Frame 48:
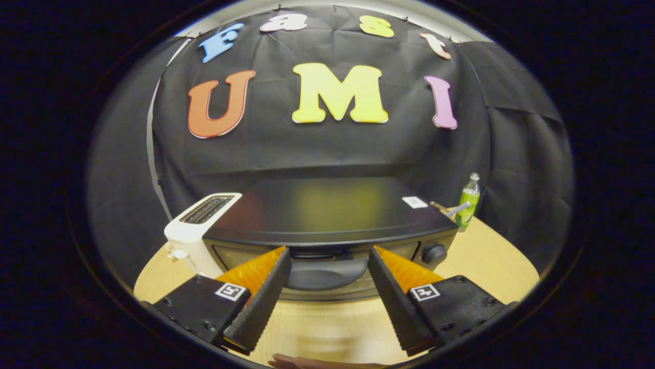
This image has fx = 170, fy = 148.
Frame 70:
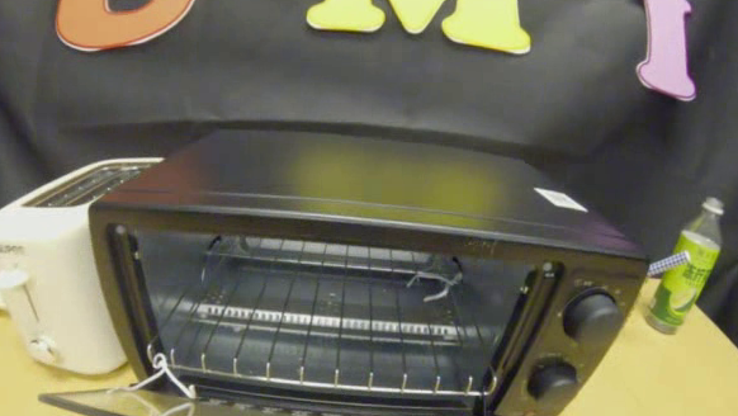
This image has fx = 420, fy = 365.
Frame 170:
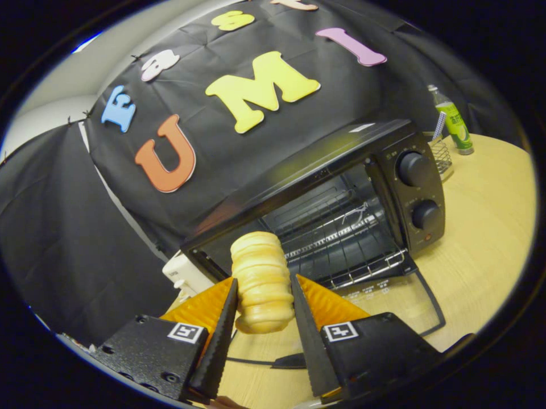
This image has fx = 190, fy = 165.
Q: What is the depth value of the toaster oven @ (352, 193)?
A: Approximately 333mm
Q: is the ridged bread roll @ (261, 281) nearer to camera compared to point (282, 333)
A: Yes
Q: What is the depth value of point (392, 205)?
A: Approximately 154mm
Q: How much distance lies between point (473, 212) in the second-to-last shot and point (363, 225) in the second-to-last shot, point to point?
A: Approximately 65mm
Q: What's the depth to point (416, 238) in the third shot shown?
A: Approximately 157mm
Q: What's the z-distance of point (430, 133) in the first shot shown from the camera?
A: Approximately 535mm
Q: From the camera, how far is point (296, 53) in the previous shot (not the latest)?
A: Approximately 562mm
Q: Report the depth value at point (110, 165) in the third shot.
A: Approximately 684mm
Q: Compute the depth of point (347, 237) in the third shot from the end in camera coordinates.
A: Approximately 155mm
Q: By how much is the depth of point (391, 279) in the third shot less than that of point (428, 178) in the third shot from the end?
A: 410mm
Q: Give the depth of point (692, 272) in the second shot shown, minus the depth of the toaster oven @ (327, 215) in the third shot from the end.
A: 189mm
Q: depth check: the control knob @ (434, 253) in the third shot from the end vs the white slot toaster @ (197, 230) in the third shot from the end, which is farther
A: The white slot toaster
